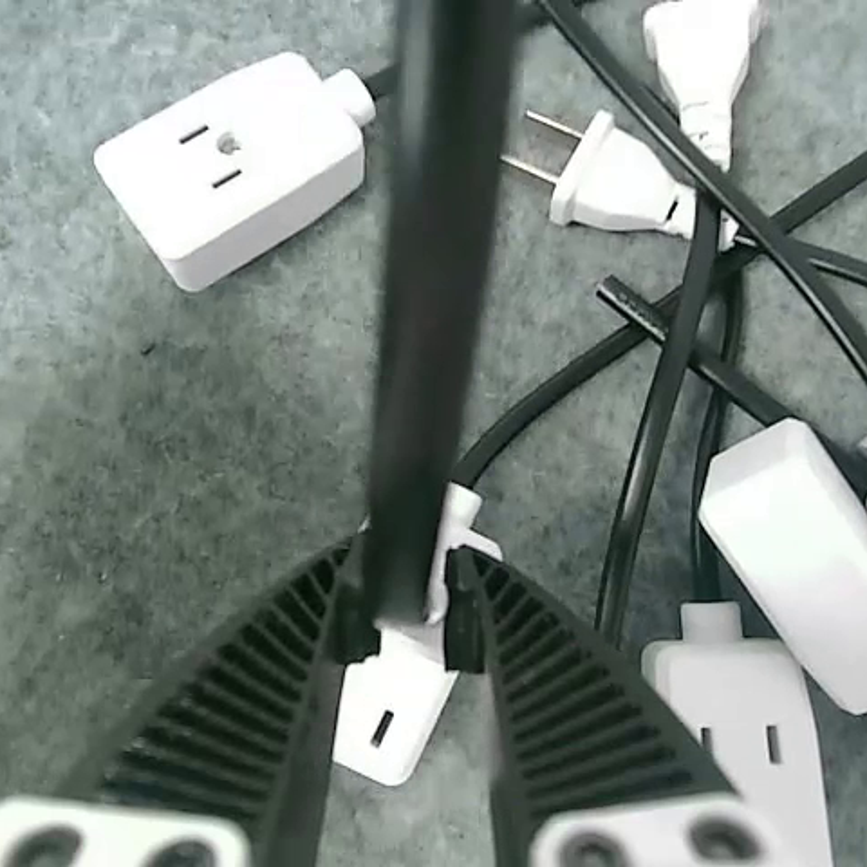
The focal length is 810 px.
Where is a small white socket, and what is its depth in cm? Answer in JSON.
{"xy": [391, 712], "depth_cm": 15.3}
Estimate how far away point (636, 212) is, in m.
0.169
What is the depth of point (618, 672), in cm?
9.8
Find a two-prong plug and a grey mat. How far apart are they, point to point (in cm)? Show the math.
Two-prong plug: at (624, 179), depth ≈ 17.0 cm
Grey mat: at (35, 416), depth ≈ 17.9 cm
Difference across the image ≈ 13.6 cm
Depth difference = 17.9 - 17.0 = 0.9 cm
Total distance = √(difference across the image² + depth difference²) = √(13.6² + 0.9²) = 13.6 cm
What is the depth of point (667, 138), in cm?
16.8
